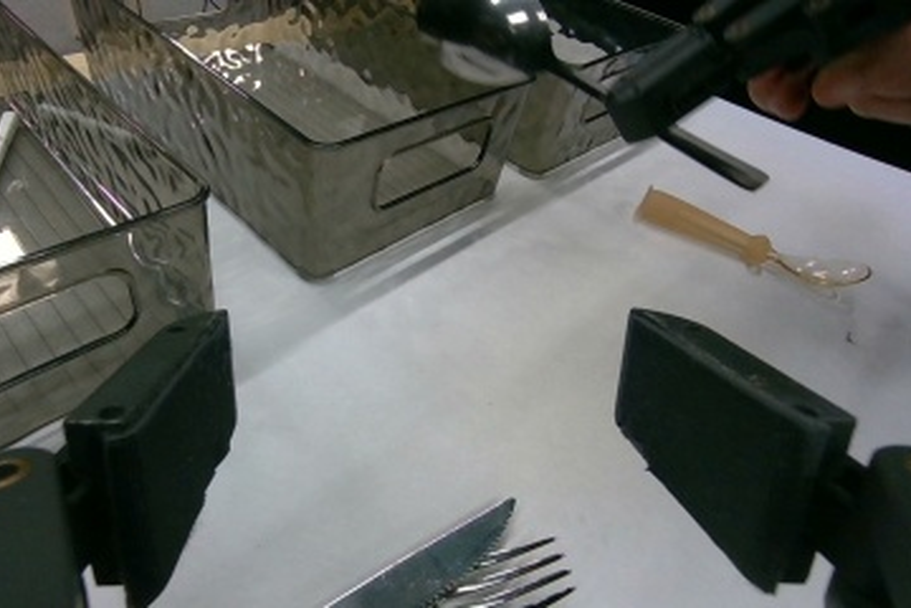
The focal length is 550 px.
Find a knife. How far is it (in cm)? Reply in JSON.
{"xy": [416, 578], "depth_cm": 17.8}
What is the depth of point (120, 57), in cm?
32.5
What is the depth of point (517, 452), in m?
0.22
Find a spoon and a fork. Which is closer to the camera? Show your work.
Spoon: at (666, 209), depth ≈ 34.2 cm
Fork: at (512, 573), depth ≈ 18.7 cm
Comparison: 18.7 < 34.2
Closer to the camera: fork
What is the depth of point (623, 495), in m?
0.21
